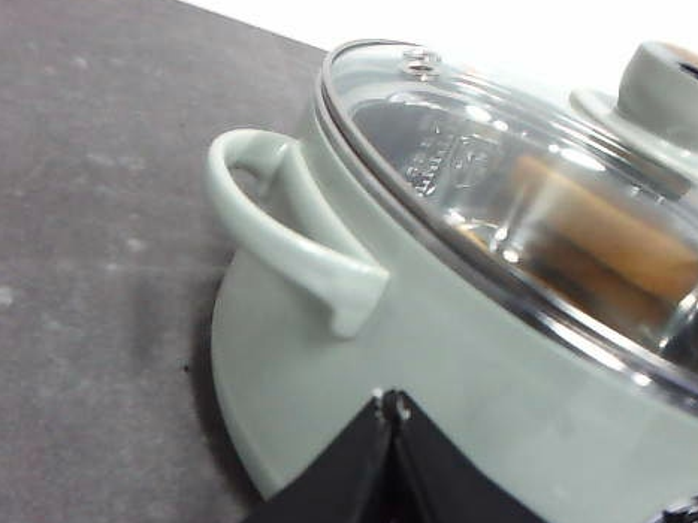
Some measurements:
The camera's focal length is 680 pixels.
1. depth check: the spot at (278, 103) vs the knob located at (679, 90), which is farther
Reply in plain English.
The more distant is the spot at (278, 103).
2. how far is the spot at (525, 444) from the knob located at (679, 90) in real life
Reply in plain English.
About 13.4 cm apart.
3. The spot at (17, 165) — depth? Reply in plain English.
Roughly 36.9 cm.
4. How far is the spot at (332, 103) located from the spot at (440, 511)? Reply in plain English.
It's about 15.8 cm.
